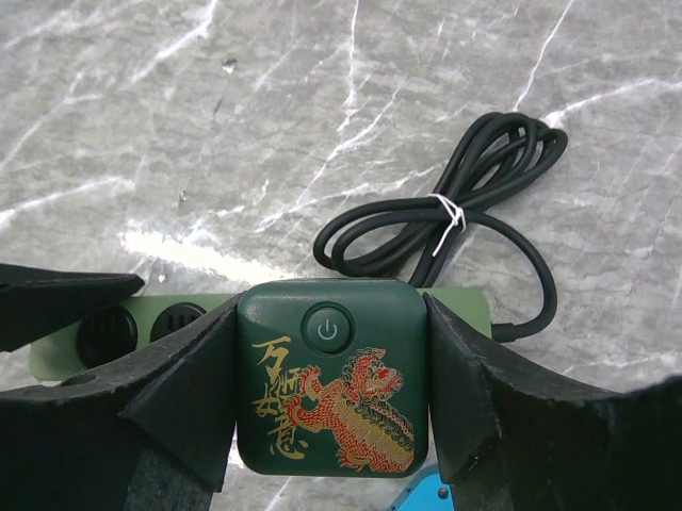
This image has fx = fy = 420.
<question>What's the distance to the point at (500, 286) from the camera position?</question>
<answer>0.261 meters.</answer>
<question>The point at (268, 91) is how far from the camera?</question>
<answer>0.299 meters.</answer>
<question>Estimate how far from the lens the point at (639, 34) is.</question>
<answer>0.302 meters.</answer>
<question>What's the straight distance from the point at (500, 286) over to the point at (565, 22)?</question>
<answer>0.207 meters.</answer>
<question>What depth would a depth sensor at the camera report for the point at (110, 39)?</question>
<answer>0.313 meters.</answer>
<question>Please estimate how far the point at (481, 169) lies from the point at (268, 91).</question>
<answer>0.159 meters.</answer>
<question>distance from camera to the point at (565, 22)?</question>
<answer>0.306 meters.</answer>
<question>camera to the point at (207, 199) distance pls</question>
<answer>0.280 meters.</answer>
